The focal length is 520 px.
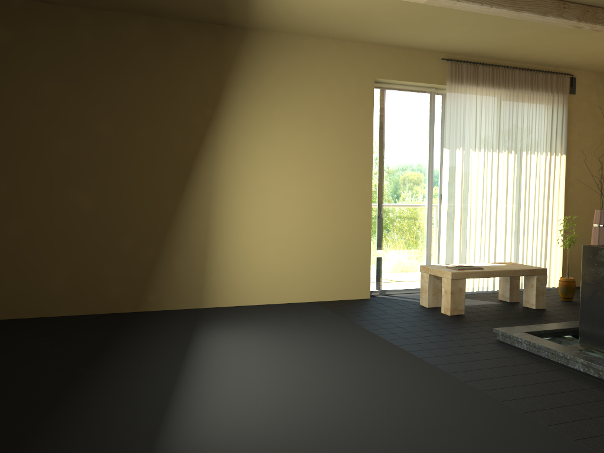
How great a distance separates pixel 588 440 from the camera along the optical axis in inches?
91.1

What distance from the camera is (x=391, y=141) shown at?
18.8 ft

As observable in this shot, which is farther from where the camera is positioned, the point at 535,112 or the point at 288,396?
the point at 535,112

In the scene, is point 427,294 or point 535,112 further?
point 535,112

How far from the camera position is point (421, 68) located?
5636 mm

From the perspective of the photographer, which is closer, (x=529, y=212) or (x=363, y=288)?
(x=363, y=288)

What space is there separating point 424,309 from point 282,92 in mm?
2519

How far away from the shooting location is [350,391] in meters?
2.86

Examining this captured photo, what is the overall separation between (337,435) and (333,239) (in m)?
3.13

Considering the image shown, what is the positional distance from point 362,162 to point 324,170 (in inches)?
17.4

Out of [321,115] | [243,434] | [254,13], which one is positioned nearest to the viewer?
[243,434]

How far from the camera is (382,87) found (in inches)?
223

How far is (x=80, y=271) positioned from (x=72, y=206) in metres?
0.57

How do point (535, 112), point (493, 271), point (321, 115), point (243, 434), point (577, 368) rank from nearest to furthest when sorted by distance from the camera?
point (243, 434) < point (577, 368) < point (493, 271) < point (321, 115) < point (535, 112)

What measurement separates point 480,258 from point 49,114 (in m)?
4.64

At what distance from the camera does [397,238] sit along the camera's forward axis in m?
5.82

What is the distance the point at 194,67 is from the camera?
4828 mm

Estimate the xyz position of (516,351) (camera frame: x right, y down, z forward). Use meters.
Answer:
(1.50, 0.93, 3.67)

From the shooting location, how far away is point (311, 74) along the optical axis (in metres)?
5.22

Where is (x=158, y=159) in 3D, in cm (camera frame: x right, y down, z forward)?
(-130, -54, 475)

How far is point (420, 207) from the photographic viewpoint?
5905mm

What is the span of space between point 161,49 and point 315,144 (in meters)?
1.70

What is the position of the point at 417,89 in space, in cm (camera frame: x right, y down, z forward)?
(128, -144, 581)
